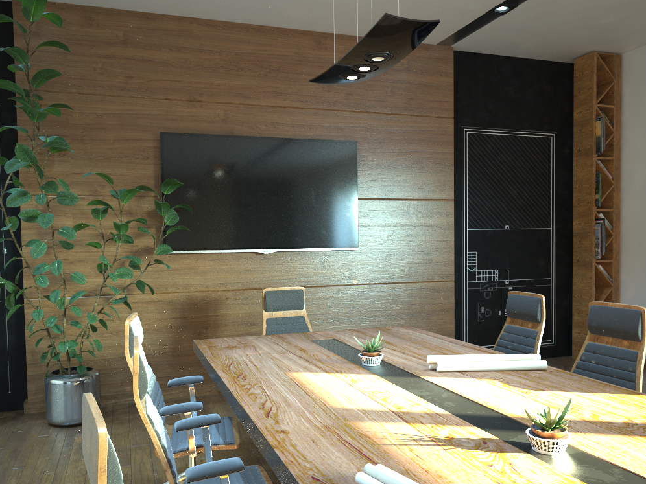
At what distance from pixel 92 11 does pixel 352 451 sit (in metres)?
4.99

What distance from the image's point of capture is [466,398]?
2.59 metres

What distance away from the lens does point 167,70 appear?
5606mm

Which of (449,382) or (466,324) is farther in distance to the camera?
(466,324)

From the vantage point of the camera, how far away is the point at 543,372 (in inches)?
121

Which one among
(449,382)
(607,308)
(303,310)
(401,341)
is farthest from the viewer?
(303,310)

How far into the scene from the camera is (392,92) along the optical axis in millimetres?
6390

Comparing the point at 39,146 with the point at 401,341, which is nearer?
the point at 401,341

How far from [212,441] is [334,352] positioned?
1.00 metres

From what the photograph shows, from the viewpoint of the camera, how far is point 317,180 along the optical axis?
19.8 ft

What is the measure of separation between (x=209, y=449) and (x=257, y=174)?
350 cm

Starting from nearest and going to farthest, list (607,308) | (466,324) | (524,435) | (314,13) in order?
(524,435) < (607,308) < (314,13) < (466,324)

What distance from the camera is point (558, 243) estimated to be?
23.8ft

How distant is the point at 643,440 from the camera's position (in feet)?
6.61

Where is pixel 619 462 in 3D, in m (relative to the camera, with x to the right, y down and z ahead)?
(0.96, 0.71, 1.82)

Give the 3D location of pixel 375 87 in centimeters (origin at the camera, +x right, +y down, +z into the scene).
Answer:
(57, -167, 632)

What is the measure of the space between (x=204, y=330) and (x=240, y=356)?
86.4 inches

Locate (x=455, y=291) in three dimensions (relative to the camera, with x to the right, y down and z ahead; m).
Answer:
(1.57, 0.59, 6.77)

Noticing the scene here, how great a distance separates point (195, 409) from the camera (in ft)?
9.63

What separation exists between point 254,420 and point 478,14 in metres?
4.85

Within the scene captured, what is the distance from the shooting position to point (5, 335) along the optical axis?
521 centimetres

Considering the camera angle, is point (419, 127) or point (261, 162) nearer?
point (261, 162)

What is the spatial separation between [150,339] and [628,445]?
4.50 m
